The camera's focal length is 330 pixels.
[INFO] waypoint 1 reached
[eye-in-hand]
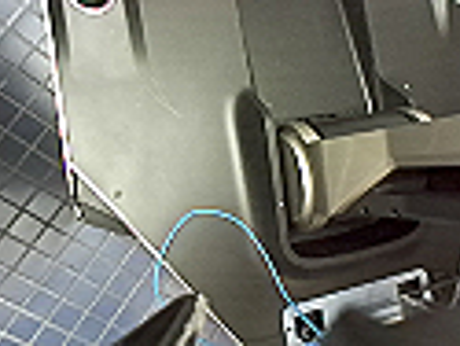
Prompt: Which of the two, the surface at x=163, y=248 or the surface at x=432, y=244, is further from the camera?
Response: the surface at x=432, y=244

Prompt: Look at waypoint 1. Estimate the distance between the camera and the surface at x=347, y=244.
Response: 16.5 inches

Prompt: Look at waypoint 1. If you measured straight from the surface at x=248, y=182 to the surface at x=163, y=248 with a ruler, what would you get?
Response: 4.9 inches

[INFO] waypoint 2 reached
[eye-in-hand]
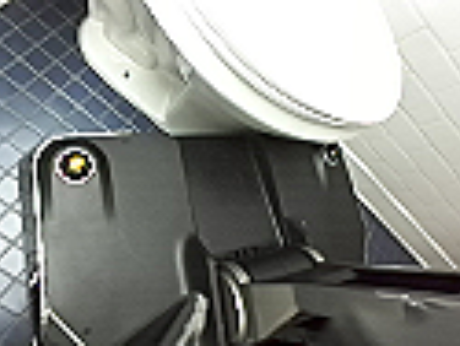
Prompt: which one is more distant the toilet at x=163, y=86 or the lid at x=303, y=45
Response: the toilet

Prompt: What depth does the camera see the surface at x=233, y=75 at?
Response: 19.9 inches

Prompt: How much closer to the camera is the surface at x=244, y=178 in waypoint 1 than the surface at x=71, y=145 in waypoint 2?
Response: 4.2 inches

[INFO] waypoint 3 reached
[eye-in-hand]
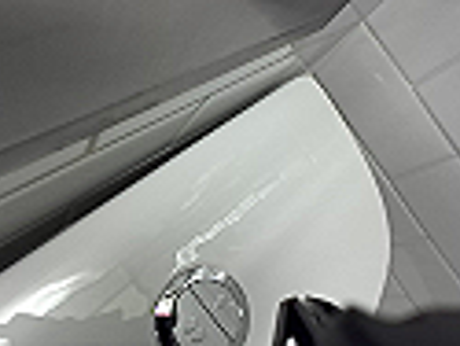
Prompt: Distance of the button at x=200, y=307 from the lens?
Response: 7.6 inches

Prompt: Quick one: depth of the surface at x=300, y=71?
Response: 13.1 inches

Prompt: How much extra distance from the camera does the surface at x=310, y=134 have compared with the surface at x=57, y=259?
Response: 4.2 inches

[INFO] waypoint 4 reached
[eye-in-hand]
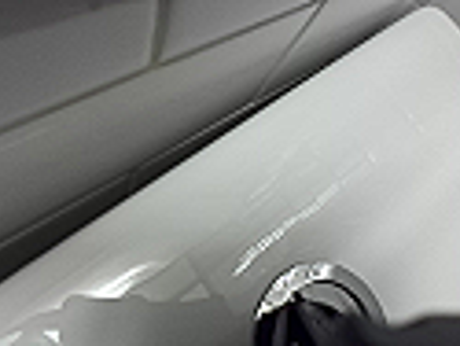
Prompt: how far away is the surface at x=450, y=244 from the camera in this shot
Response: 6.2 inches

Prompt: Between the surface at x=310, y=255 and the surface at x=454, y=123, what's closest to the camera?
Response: the surface at x=310, y=255

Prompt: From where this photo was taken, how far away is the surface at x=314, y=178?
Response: 5.9 inches

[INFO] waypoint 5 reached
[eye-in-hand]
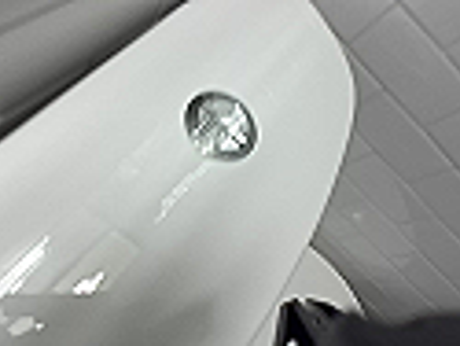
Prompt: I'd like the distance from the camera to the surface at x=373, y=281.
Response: 27.9 inches

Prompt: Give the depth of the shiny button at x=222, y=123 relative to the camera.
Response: 9.6 inches

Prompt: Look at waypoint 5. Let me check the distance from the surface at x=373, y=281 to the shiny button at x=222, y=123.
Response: 24.7 inches

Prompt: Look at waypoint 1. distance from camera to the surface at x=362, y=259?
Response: 16.9 inches

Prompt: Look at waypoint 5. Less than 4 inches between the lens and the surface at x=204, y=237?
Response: no

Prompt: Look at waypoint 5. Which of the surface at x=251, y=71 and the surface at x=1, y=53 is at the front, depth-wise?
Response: the surface at x=1, y=53

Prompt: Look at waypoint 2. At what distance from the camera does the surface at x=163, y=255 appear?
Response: 20.2 inches

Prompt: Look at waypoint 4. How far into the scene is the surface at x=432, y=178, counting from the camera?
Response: 6.6 inches

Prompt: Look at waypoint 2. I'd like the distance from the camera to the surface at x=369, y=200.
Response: 46.6 inches

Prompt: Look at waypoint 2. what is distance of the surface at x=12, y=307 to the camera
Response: 25.8 inches

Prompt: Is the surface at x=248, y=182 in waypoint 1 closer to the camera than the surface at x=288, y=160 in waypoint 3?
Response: no

